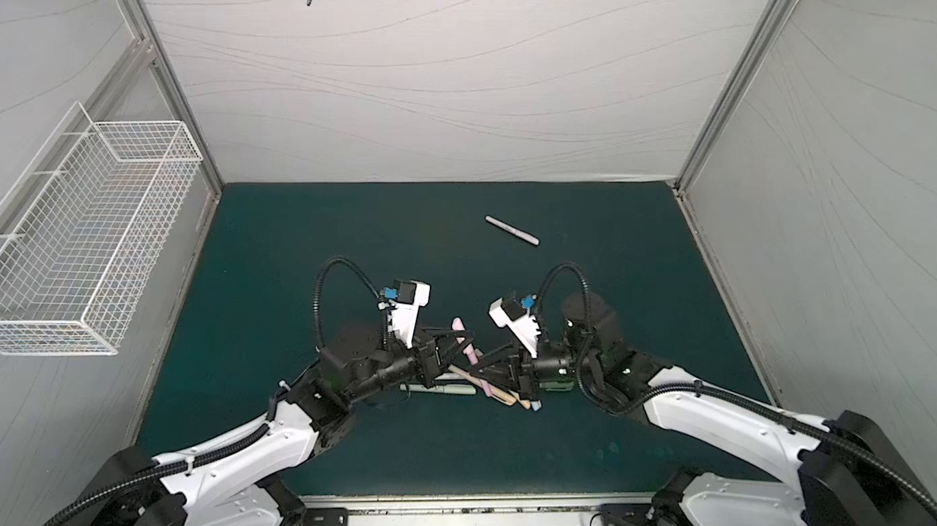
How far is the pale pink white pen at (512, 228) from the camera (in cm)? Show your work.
Endpoints: (484, 215), (539, 242)
Physical size ~ 14.4 cm
Size in pixels = sqrt((539 - 484)**2 + (242 - 215)**2) = 61 px
Focal length ~ 490 px
Depth = focal length * physical size / size in pixels = 490 * 14.4 / 61 = 115.7 cm
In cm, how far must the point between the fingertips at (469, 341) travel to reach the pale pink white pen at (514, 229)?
45.8
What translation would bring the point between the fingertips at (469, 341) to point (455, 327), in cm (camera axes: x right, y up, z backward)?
-2.1, 2.4, 1.0
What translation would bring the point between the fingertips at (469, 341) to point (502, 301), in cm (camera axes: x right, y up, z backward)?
4.6, 6.5, 2.9
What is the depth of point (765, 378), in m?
0.971
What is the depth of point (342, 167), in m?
1.241
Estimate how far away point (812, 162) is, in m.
0.869
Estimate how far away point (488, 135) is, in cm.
118.7
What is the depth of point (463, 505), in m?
0.790
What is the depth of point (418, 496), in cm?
79.4
